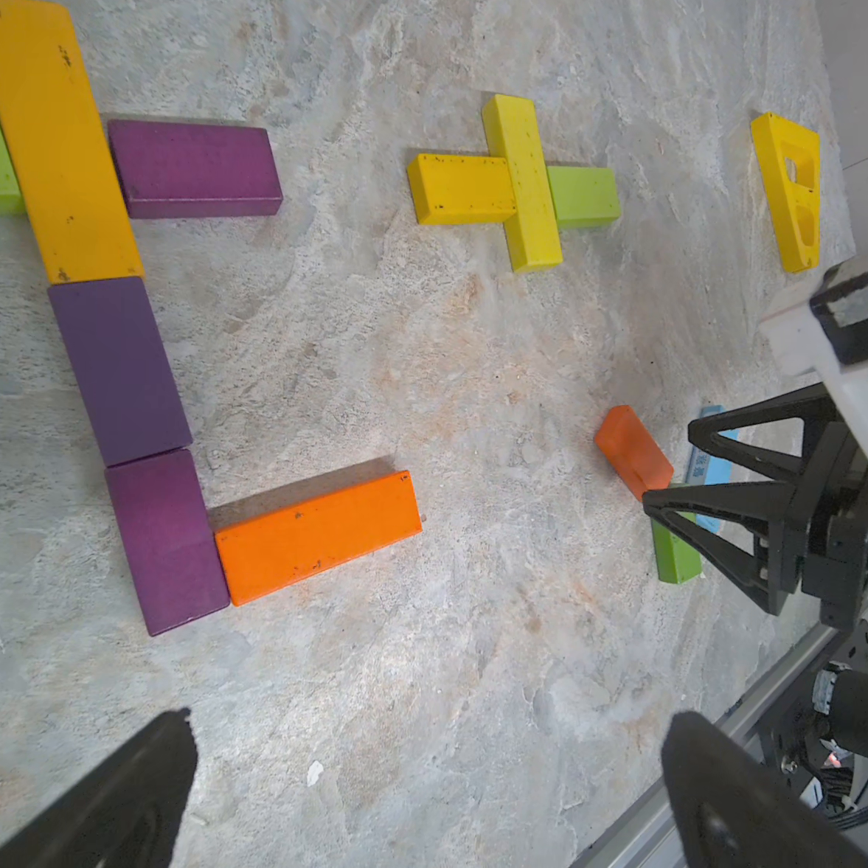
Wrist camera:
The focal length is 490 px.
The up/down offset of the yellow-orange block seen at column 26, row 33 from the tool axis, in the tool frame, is 12.9 centimeters up.
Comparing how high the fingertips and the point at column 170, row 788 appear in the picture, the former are higher.
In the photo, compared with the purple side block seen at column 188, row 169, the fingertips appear lower.
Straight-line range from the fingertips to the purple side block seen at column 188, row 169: 19.9 centimeters.
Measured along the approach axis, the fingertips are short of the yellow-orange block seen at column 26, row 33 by 14.3 centimeters.
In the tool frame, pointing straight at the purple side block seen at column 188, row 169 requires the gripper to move up.
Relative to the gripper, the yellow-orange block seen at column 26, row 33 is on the left.
